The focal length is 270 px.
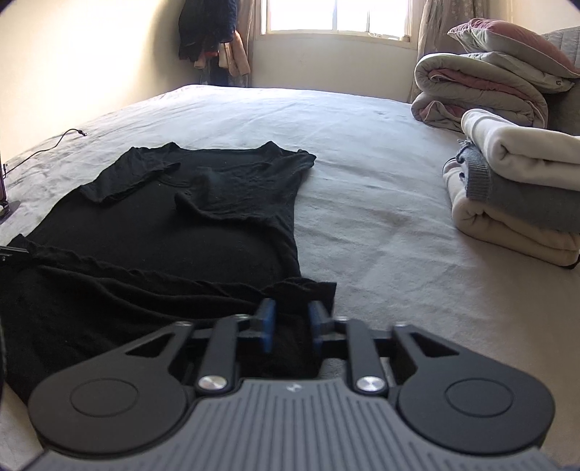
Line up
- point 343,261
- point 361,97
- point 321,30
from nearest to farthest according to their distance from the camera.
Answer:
1. point 343,261
2. point 361,97
3. point 321,30

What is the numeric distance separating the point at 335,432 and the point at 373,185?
33.5cm

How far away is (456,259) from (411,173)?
0.661 feet

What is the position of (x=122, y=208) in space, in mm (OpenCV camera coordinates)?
(-205, -39, 279)

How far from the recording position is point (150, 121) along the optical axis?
721 mm

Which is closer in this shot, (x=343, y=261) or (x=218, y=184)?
(x=343, y=261)

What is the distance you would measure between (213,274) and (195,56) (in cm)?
260.6

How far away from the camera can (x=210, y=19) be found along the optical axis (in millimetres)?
1693

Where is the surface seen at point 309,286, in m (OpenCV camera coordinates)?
(0.010, 0.028, 0.159)

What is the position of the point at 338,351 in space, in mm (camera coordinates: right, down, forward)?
(16, 38, 85)

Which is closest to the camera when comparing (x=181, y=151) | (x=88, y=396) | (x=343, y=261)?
(x=88, y=396)

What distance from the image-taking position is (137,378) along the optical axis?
52mm

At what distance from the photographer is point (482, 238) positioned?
24.5 centimetres

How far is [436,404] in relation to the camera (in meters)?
0.044

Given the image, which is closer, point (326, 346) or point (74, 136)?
point (326, 346)

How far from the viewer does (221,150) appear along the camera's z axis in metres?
0.423

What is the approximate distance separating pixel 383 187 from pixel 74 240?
0.381 meters

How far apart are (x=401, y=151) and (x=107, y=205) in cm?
49.6

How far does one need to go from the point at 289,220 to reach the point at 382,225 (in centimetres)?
9.6

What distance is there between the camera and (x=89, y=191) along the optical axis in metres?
0.303

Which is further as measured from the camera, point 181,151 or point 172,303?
point 181,151

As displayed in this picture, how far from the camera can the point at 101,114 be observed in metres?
1.501

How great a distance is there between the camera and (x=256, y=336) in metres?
0.088
